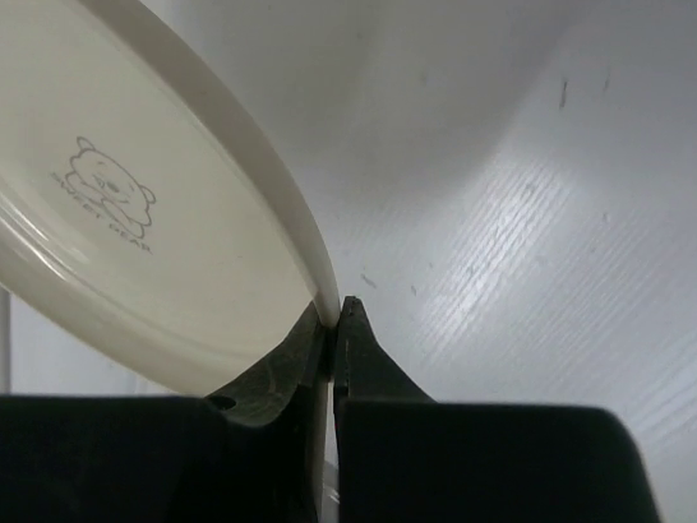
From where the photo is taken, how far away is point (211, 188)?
142mm

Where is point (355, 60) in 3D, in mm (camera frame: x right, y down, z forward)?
(4, -101, 249)

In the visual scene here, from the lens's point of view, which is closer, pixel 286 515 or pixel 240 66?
pixel 286 515

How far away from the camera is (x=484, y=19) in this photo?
21.4 cm

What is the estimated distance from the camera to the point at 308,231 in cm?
12.4

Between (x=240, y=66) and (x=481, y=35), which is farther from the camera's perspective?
(x=240, y=66)

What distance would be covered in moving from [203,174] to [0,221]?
0.12 m

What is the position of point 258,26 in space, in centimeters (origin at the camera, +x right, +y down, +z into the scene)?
(-4.9, -12.8, 26.7)

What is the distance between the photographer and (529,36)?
208 mm

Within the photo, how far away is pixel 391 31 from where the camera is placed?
9.25 inches

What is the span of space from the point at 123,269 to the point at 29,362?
1.484 feet

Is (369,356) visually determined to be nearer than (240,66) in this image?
Yes

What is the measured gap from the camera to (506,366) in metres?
0.28

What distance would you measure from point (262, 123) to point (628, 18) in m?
0.19

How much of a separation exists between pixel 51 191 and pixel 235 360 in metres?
0.09

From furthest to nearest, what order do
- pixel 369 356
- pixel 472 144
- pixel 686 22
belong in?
1. pixel 472 144
2. pixel 686 22
3. pixel 369 356

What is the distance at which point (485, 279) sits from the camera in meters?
0.26

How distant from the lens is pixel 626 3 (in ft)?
0.62

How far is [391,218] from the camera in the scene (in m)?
0.27

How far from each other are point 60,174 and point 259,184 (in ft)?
0.33

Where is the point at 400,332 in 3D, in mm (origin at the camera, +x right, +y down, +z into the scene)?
(31, 43, 304)

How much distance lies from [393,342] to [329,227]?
0.08 meters

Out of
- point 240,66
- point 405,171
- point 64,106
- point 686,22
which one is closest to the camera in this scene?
point 64,106
